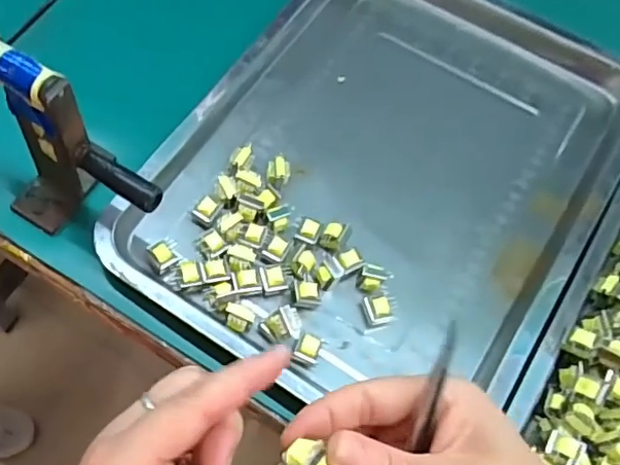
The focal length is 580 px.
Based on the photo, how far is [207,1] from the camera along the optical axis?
71.4 centimetres

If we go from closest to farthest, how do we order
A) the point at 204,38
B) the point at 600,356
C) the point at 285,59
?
the point at 600,356 → the point at 285,59 → the point at 204,38

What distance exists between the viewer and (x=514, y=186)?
498 mm

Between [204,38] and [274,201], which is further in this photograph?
[204,38]

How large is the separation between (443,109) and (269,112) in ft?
0.477

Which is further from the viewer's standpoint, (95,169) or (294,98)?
(294,98)

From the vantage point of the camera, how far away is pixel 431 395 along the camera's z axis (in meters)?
0.251

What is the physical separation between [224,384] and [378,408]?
7.5 centimetres

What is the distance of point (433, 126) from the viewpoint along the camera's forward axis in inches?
20.48

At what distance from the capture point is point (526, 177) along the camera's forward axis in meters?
0.506

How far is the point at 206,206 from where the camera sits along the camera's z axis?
423mm

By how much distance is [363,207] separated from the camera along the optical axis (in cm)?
48.0

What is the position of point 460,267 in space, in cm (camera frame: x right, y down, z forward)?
(10.6, 2.8, 45.6)

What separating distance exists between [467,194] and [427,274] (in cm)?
7.8

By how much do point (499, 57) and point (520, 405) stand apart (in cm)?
30.7

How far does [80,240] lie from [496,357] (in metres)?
0.301

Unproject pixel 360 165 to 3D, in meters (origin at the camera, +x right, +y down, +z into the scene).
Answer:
(0.037, -0.052, 0.499)

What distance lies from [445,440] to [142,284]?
0.220m

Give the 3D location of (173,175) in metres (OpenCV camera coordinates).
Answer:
(-0.105, -0.043, 0.441)

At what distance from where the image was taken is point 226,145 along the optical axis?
1.531 feet

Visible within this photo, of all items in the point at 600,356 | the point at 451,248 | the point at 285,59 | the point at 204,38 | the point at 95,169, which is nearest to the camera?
the point at 95,169

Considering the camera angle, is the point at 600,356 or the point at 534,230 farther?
the point at 534,230

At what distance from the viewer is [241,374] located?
0.221 m
